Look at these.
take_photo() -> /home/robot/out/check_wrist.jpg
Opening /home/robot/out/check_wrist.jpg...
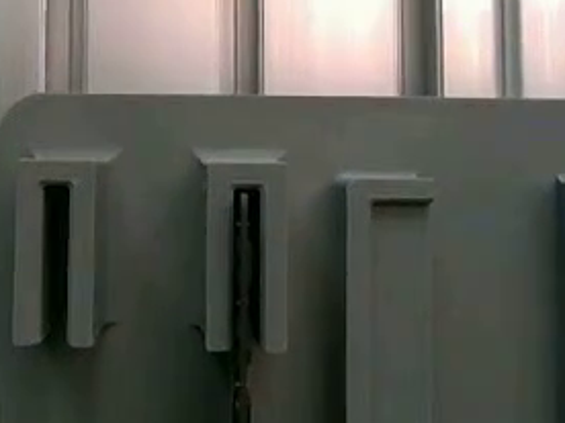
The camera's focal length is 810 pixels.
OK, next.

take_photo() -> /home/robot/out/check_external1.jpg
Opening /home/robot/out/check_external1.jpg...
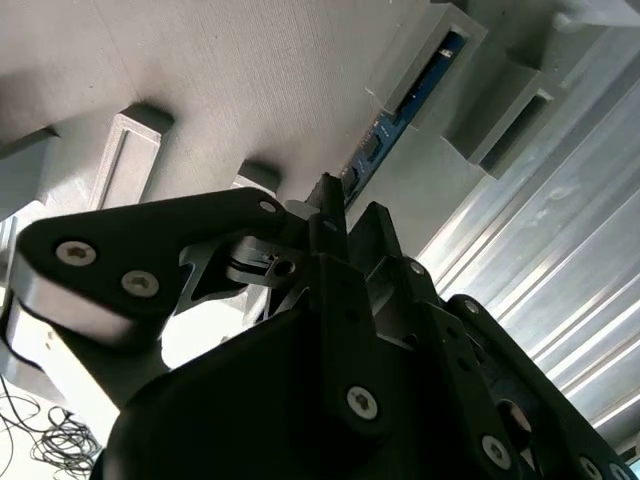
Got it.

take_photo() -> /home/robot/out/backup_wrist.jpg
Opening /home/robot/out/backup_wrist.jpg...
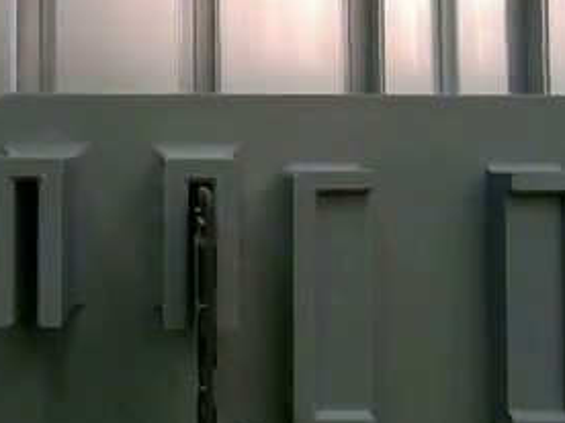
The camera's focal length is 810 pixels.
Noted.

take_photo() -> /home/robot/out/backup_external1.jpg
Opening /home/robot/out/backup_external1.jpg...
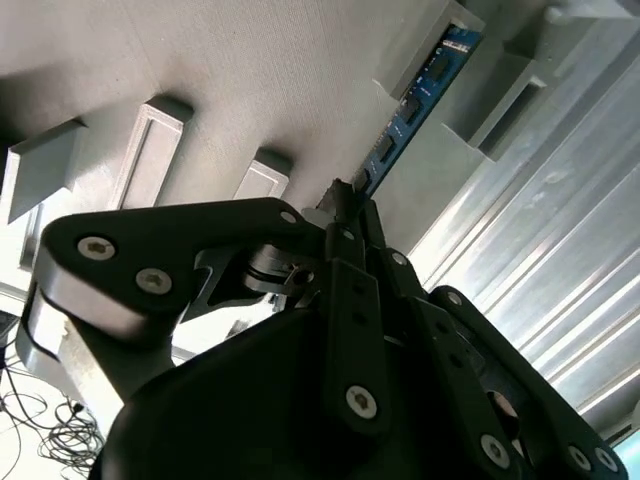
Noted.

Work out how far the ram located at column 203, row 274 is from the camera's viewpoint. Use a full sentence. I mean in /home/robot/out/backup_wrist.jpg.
Relative to the camera, the ram located at column 203, row 274 sits at a depth of 6.5 in.

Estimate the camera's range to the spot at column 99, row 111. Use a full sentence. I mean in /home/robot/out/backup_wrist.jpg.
The camera is separated from the spot at column 99, row 111 by 7.2 in.

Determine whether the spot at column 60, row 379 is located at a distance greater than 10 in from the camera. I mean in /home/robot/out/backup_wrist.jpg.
no

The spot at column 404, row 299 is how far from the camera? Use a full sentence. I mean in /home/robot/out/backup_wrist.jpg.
The distance between the lens and the spot at column 404, row 299 is 7.8 in.

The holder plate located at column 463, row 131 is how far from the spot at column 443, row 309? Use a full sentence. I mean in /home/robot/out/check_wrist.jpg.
The spot at column 443, row 309 and the holder plate located at column 463, row 131 sit about 1.5 in from each other.

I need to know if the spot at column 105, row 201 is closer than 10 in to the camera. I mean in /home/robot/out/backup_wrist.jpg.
yes

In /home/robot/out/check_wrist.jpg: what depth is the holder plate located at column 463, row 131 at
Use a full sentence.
The holder plate located at column 463, row 131 has a depth from the camera of 7.2 in.

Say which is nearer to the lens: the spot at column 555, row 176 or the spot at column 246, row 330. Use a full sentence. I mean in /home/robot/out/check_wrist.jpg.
Of the spot at column 555, row 176 and the spot at column 246, row 330, the lower depth value goes to the spot at column 246, row 330.

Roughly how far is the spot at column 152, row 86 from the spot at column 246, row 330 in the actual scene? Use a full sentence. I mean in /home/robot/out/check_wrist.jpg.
As the crow flies, the spot at column 152, row 86 to the spot at column 246, row 330 is 2.2 in.

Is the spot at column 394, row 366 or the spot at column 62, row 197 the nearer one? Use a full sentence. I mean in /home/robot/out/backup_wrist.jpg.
From the camera's viewpoint, the closer of the spot at column 394, row 366 and the spot at column 62, row 197 is the spot at column 62, row 197.

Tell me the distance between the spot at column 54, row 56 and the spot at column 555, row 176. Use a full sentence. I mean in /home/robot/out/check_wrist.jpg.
Between the spot at column 54, row 56 and the spot at column 555, row 176, the distance is 4.4 in.

